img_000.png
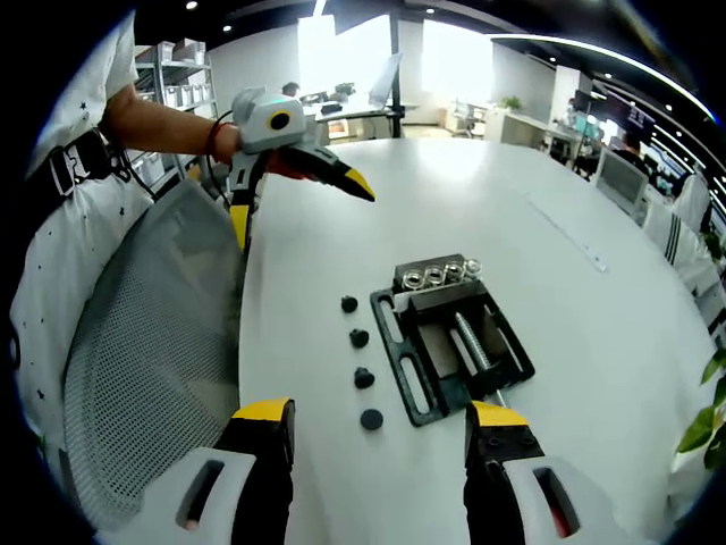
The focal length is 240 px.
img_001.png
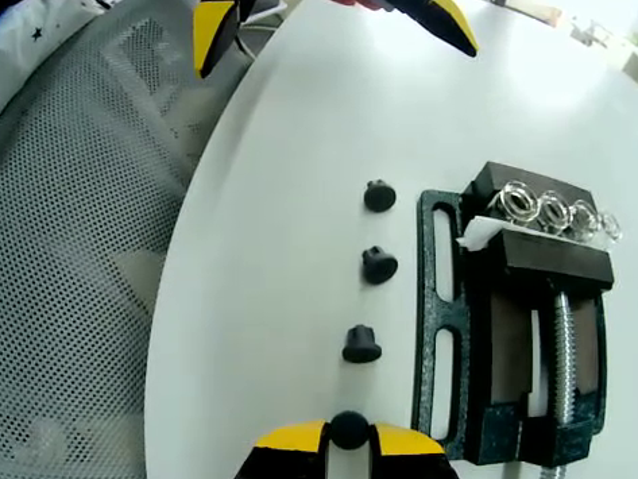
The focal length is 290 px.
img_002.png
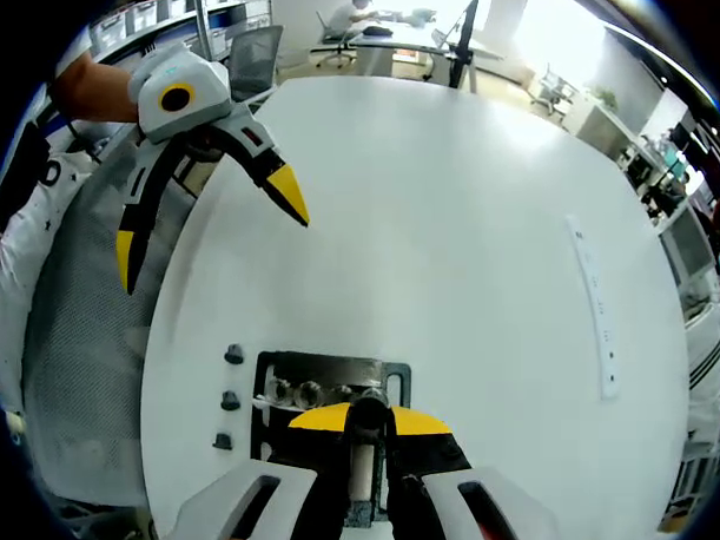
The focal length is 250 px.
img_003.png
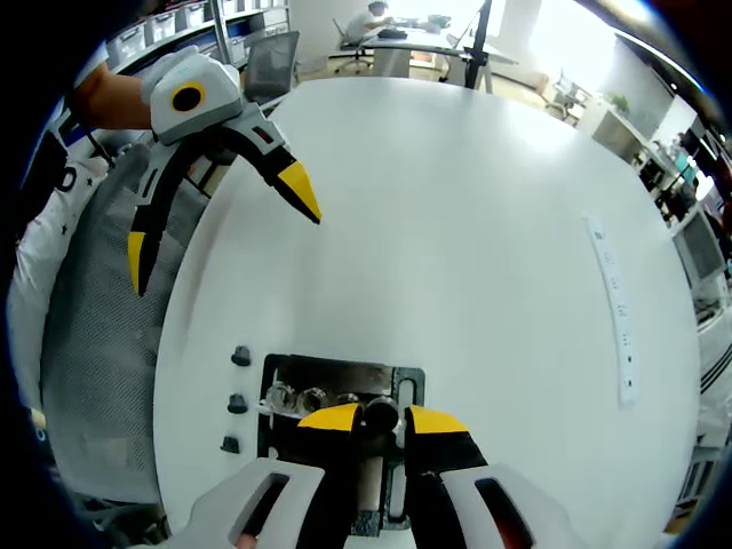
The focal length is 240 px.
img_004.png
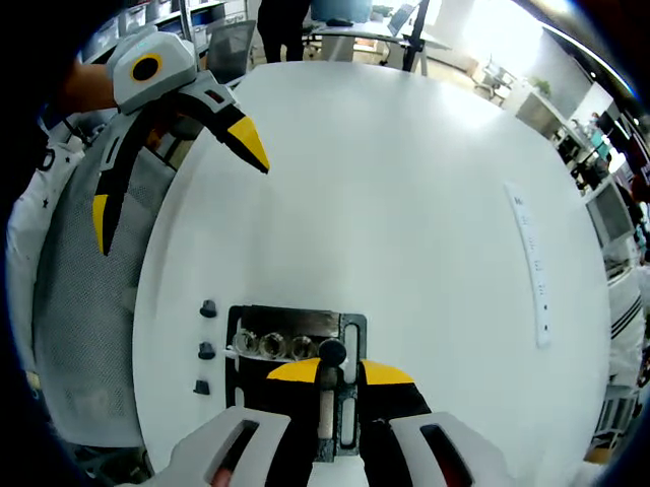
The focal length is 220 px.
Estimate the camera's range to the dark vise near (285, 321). Approx. 6.3 in.
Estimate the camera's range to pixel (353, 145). Approx. 11.4 in.
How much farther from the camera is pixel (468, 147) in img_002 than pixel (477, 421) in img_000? 10.0 in.
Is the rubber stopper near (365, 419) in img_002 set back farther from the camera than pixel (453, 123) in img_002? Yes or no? No.
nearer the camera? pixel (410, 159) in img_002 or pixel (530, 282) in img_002 Pixel (530, 282) in img_002.
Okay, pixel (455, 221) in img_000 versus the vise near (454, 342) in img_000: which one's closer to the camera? The vise near (454, 342) in img_000.
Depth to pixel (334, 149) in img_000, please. Approx. 26.4 in.
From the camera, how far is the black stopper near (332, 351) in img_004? Approx. 5.3 in.
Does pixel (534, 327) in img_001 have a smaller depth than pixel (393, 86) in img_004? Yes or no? Yes.
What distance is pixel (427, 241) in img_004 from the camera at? Approx. 9.5 in.
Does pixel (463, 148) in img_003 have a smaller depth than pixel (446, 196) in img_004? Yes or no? No.
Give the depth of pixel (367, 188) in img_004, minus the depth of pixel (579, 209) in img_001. 6.4 in.
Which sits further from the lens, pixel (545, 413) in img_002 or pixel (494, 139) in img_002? Pixel (494, 139) in img_002.
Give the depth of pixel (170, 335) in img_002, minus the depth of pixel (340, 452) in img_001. 3.9 in.
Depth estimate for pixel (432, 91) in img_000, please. Approx. 125.0 in.
